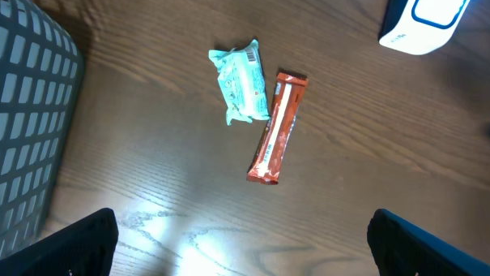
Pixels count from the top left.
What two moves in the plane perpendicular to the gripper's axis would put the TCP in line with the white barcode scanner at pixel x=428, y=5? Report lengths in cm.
Right by 26.7 centimeters and up by 6.7 centimeters
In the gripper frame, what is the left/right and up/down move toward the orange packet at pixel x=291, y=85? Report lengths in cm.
Right by 8.2 centimeters and down by 5.2 centimeters
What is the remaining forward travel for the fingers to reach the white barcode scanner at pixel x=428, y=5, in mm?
341 millimeters
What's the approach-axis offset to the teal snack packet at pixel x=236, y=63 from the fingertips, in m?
0.316 meters
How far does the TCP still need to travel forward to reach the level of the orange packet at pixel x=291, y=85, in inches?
13.5 inches
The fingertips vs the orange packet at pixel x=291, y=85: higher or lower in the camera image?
Lower
